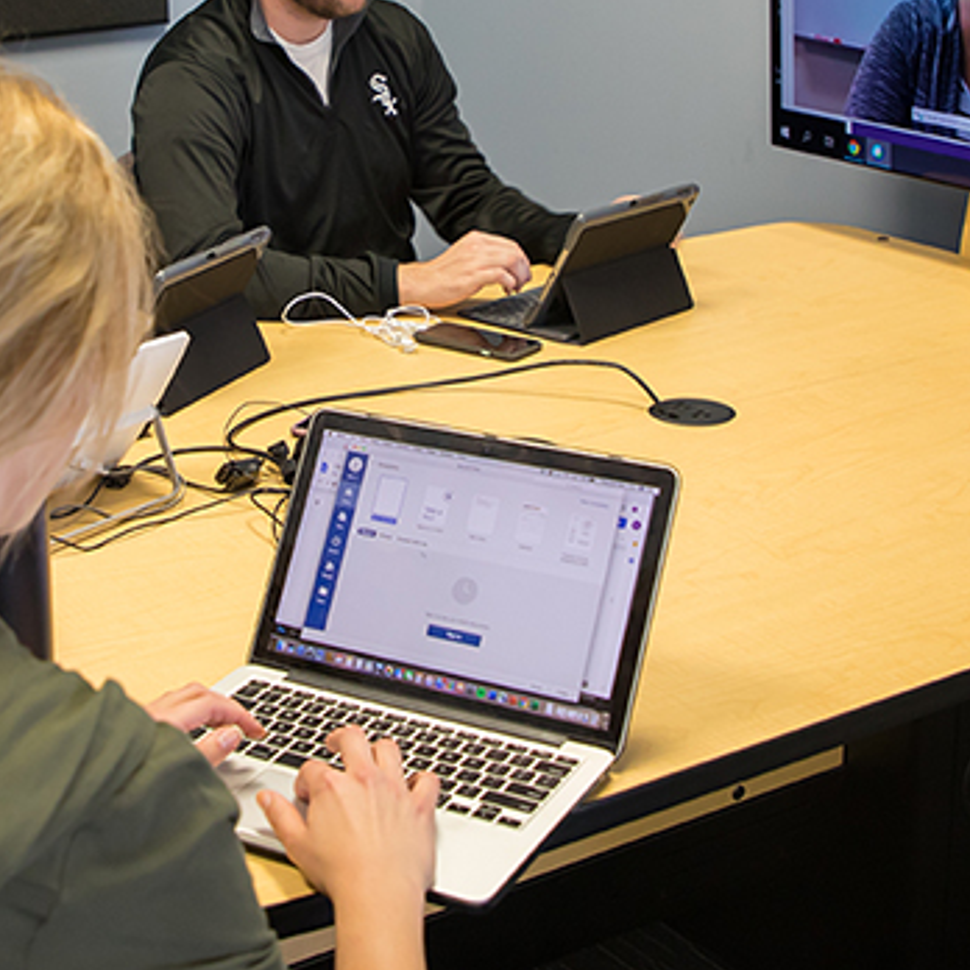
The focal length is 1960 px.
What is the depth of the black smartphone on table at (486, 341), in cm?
249.2
